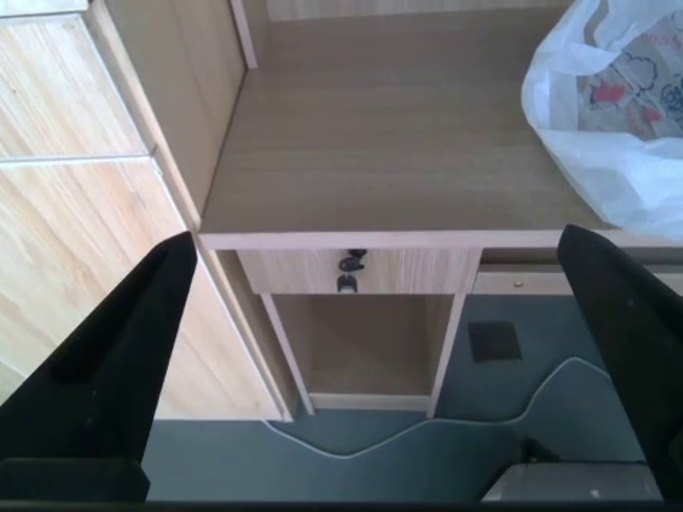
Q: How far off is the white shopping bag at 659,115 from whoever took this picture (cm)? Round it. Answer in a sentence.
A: The camera sees the white shopping bag at 659,115 at a depth of 58 centimeters.
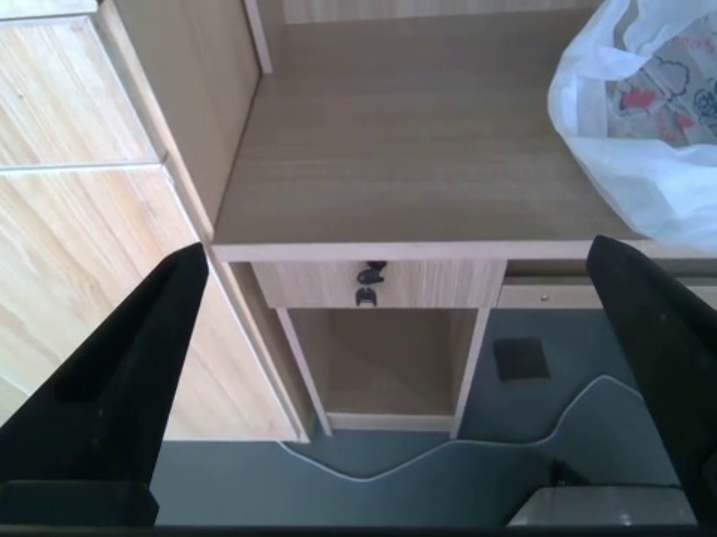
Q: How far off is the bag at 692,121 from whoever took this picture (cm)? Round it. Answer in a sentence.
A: The camera sees the bag at 692,121 at a depth of 58 centimeters.
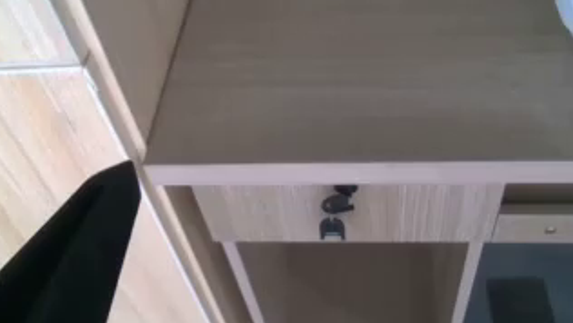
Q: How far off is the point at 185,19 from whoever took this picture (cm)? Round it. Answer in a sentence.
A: The camera sees the point at 185,19 at a depth of 64 centimeters.
